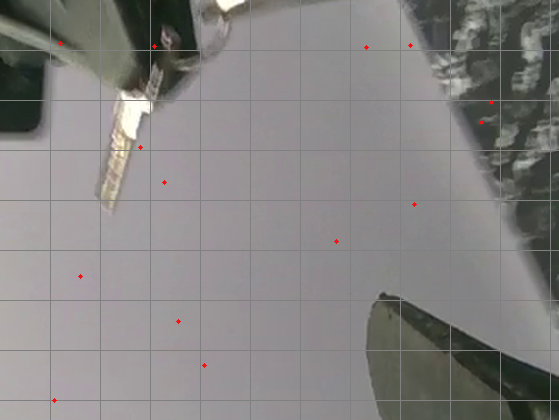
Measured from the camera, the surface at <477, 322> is 76 cm away.
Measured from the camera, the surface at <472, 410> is 10 cm away.
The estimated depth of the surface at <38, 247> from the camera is 78 cm.
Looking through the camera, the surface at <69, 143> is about 83 cm away.
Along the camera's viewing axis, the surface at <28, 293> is 76 cm out.
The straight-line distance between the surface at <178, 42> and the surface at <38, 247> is 68 cm.
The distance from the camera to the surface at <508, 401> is 10 cm.
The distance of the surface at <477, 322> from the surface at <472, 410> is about 68 cm.
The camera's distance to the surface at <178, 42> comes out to 14 cm.
